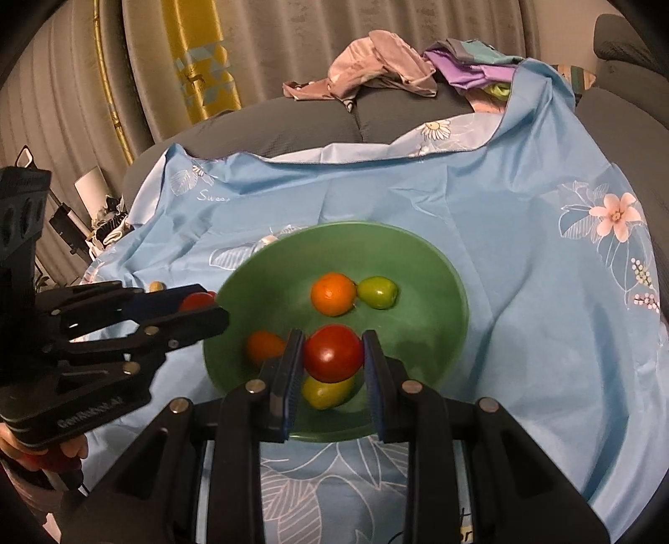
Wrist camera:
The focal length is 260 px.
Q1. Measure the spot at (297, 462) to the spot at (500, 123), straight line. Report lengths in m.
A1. 0.578 m

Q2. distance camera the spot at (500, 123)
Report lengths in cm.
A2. 34.5 cm

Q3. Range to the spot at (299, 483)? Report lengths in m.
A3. 0.147 m

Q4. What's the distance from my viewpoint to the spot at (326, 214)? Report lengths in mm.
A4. 410 mm

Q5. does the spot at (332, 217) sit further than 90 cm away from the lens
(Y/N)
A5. N

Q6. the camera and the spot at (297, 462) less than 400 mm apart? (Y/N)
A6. Y

